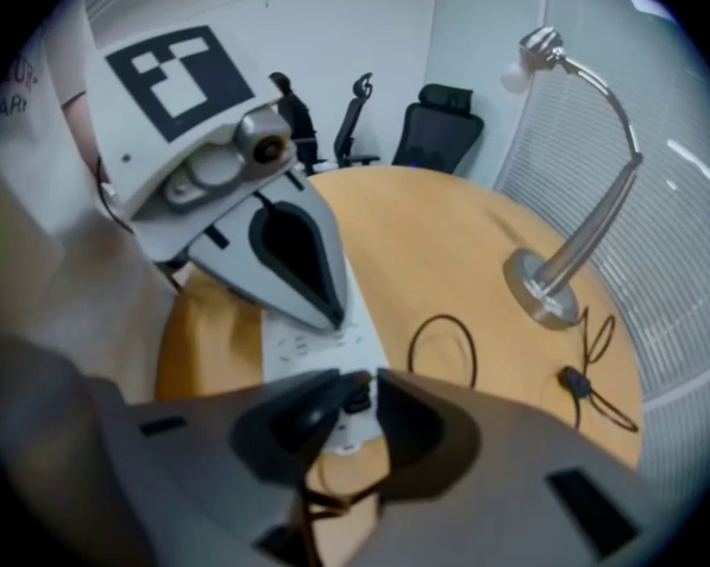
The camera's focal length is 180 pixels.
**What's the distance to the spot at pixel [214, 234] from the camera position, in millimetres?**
75

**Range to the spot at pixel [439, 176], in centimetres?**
51.3

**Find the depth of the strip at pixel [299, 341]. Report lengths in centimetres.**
13.4

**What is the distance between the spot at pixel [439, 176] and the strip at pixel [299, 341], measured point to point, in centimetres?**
64.2

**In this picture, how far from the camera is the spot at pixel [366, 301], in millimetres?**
188

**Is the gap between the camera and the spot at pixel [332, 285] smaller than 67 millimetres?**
Nope.

